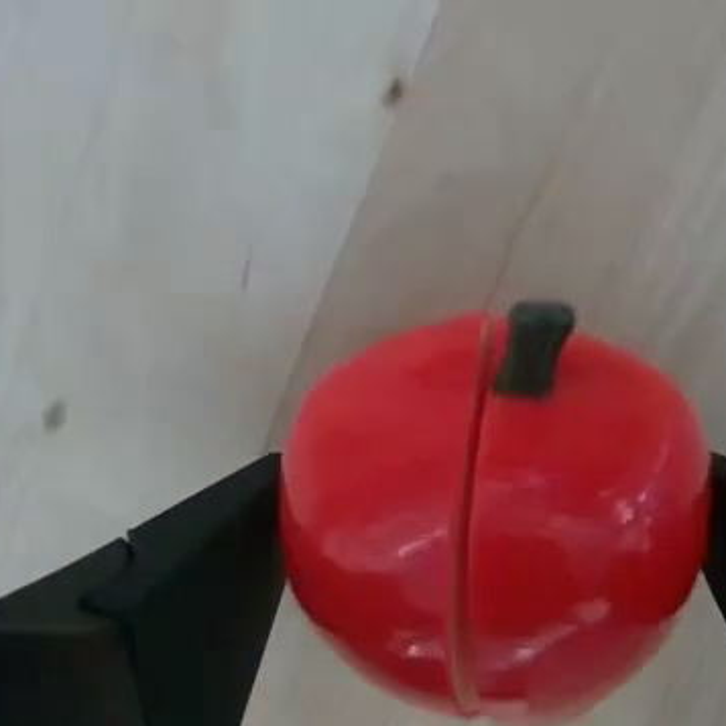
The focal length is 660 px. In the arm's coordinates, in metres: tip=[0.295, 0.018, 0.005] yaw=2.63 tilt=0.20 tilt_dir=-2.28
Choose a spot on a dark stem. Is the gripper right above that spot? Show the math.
Dark stem: pixel (537, 348)
Going straight down, the gripper lands at: (497, 487)
Error right in the picture ≈ 0.001 m
Error up in the picture ≈ 0.026 m
Picture right, in the arm's axes = (cos(yaw), sin(yaw)) = (cos(2.63), sin(2.63)) = (-0.872, 0.490)
Picture up, in the arm's axes = (-sin(yaw), cos(yaw)) = (-0.490, -0.872)
Move = error right * picture right + error up * picture up = 0.001 * (-0.872, 0.490) + 0.026 * (-0.490, -0.872) = (-0.014, -0.022) m
Target = tip + move = (0.295, 0.018) + (-0.014, -0.022) = (0.281, -0.004) m
Distance to move = sqrt((-0.014)^2 + (-0.022)^2) = 0.026 m
Lined up (within 0.02 m)? 0.026 >= 0.02, so no
